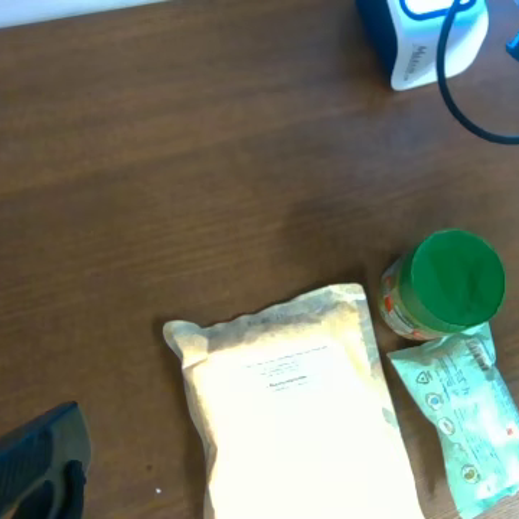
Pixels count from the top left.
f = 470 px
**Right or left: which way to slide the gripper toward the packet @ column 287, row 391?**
left

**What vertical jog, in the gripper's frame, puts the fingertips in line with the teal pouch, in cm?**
19.4 down

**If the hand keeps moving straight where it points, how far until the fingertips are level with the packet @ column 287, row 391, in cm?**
18.1

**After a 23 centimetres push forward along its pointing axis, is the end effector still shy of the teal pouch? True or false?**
False.

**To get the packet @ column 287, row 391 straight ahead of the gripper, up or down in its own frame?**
down

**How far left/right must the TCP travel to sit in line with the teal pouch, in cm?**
12.1 to the right

